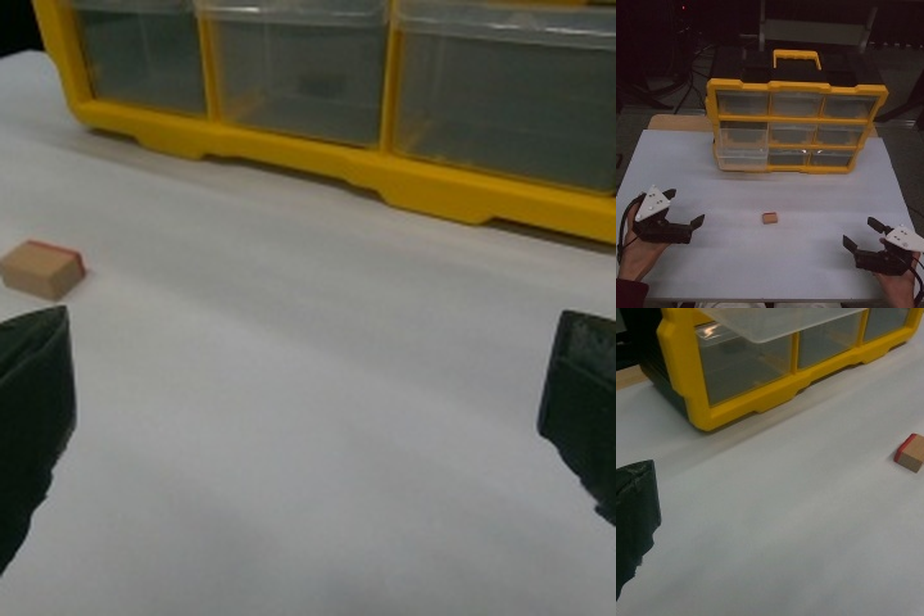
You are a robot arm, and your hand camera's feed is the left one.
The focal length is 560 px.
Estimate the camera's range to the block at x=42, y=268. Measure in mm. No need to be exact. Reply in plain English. Approximately 267 millimeters.
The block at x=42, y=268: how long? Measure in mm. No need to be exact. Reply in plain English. Probably 42 millimeters.
